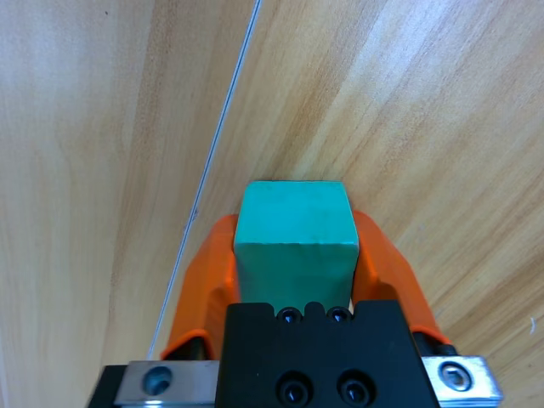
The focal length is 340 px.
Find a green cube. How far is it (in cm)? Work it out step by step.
Location: (295, 240)
Edge pixels: (235, 246), (358, 246)
Size in the image = 358 − 235 = 123 px
Actual size ≈ 3.9 cm
Distance from the camera = focal length × actual size / size in the image = 340 × 3.9 / 123 = 10.8 cm
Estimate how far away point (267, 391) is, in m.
0.062
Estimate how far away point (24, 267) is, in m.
0.180
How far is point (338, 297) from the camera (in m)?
0.119
